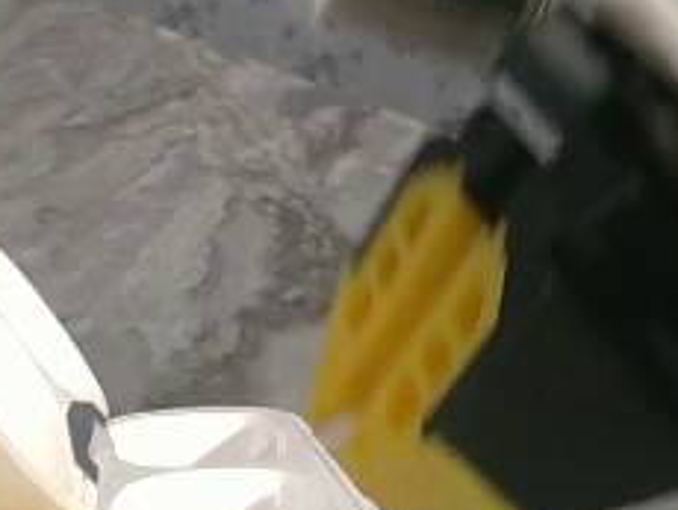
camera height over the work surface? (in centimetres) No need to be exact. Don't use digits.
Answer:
thirty-five centimetres
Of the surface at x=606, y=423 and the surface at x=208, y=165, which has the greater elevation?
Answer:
the surface at x=606, y=423
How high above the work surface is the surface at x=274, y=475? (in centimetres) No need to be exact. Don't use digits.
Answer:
twenty-nine centimetres
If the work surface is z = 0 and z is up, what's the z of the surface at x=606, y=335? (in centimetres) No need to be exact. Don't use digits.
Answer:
twenty-three centimetres
